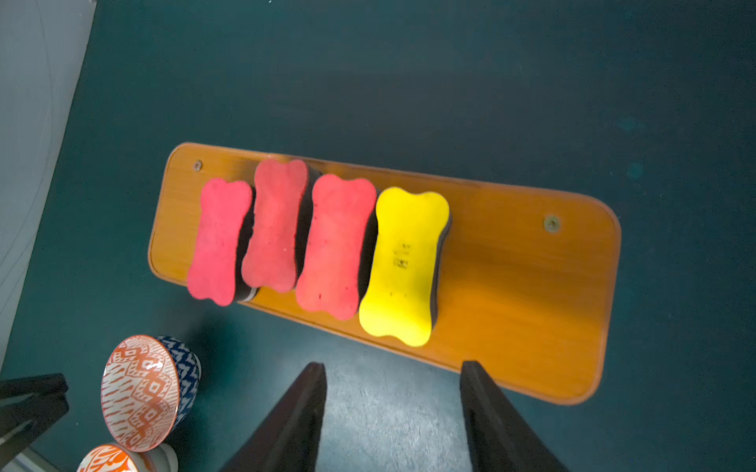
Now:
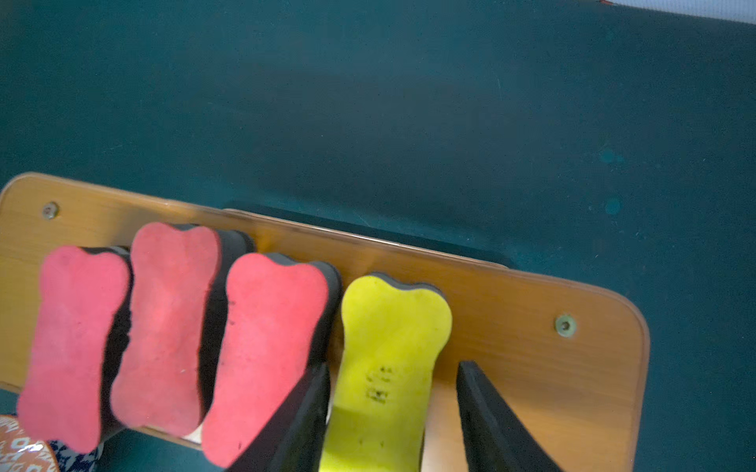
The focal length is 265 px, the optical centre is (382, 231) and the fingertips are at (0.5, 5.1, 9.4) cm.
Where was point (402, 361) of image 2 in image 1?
[416, 238]
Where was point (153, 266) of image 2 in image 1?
[267, 185]
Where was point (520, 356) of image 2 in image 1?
[516, 248]
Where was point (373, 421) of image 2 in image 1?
[399, 280]
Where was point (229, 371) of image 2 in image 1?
[313, 248]
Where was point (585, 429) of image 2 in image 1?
[568, 301]
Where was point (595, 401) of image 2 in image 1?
[576, 280]
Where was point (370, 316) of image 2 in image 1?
[394, 211]
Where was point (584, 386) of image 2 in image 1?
[568, 268]
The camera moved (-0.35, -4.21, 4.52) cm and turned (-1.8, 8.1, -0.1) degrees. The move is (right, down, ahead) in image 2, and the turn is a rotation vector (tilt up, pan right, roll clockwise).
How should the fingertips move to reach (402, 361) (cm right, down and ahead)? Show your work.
In image 1: (416, 238)
Lens distortion: small
Without the rotation = (416, 238) rotated by (1.8, -8.1, 0.1) degrees = (378, 230)
Parallax in y = 230 - 361 = -131 px
Pixels from centre = 230 - 231 = -1 px
Depth = (focal length * move down - pixels from centre * move ahead) / parallax = (265 * (-4.21) - (-1) * 4.52) / (-131) = (-1115.65 - (-4.52)) / (-131) = -1111.13 / (-131) = 8.5 cm
Right of the camera ≈ 0.6 cm
Down from the camera ≈ 3.9 cm
Offset = (right, down, depth) - fingertips = (0.6, 3.9, 8.5) - (0.5, 5.1, 9.4) = (0.1, -1.2, -0.9) cm
Between the fingers? maybe
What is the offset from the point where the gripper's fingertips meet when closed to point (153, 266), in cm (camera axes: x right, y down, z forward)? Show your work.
In image 1: (267, 185)
Lens distortion: small
Without the rotation = (267, 185) rotated by (1.8, -8.1, 0.1) degrees = (218, 172)
Parallax in y = 172 - 266 = -94 px
Pixels from centre = 172 - 231 = -59 px
Depth = (focal length * move down - pixels from centre * move ahead) / parallax = (265 * (-4.21) - (-59) * 4.52) / (-94) = (-1115.65 - (-266.68)) / (-94) = -848.97 / (-94) = 9.0 cm
Right of the camera = (x - centre x) * depth / focal length = (153 - 382) * 9.0 / 265 = -7.8 cm
Down from the camera = (y - centre y) * depth / focal length = (266 - 231) * 9.0 / 265 = 1.2 cm
Offset = (right, down, depth) - fingertips = (-7.8, 1.2, 9.0) - (0.5, 5.1, 9.4) = (-8.3, -3.9, -0.4) cm
Between the fingers? no
